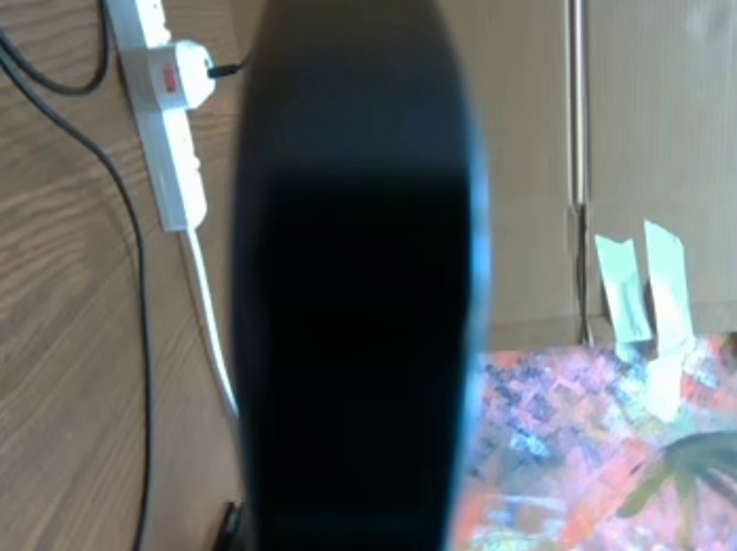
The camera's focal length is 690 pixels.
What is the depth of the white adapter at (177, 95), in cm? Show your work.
Real size ≈ 6.5 cm
Edges: (133, 106), (213, 87)
Size in pixels = √((213 - 133)² + (106 - 87)²) = 82 px
Depth = focal length × real size / size in pixels = 690 × 6.5 / 82 = 54.7 cm
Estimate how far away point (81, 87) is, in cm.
46.3
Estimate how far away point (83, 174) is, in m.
0.454
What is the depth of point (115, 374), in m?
0.470
